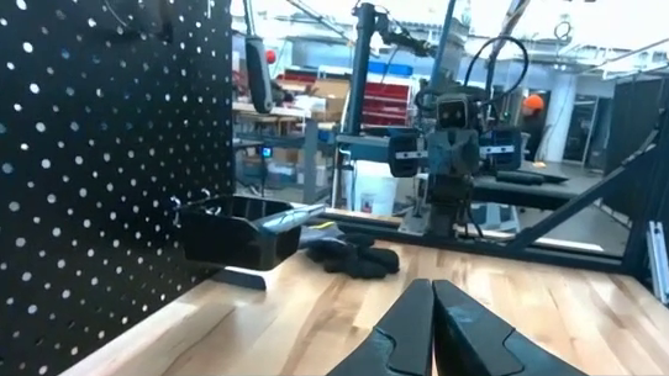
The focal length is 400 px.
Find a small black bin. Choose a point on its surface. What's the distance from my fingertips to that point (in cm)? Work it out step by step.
Where the fingertips would meet: pixel (433, 295), depth ≈ 11.0 cm
Small black bin: pixel (226, 241), depth ≈ 40.3 cm
Forward = object depth − fingertip depth = 40.3 − 11.0 = 29.3 cm
Right of the fingertips ≈ -18.1 cm
Down from the fingertips ≈ -0.4 cm
Distance = √(forward² + right² + down²) = √(29.3² + (-18.1)² + (-0.4)²) = 34.4 cm
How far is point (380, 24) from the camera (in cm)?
121.9
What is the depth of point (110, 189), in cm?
33.4
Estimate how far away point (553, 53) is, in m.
4.13
